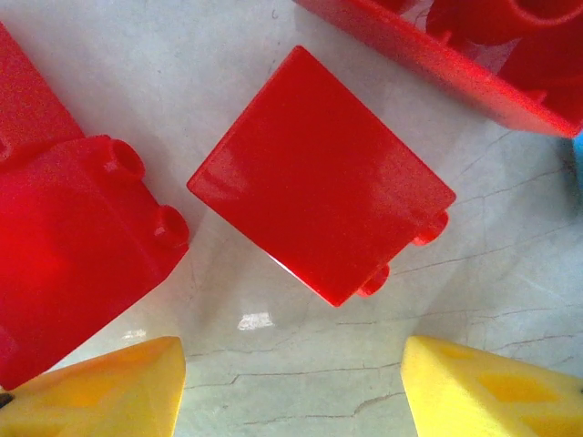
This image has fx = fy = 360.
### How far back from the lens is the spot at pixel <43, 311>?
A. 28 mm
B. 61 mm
B.

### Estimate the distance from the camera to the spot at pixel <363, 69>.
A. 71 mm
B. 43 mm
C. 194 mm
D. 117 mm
A.

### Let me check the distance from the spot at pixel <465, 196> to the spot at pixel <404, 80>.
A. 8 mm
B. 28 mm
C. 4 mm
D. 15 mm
B.

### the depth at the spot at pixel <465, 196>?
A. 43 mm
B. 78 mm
B.

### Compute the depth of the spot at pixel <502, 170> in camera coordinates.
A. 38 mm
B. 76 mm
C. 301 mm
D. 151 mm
B.

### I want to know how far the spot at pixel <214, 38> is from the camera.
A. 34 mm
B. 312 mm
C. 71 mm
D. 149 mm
C.

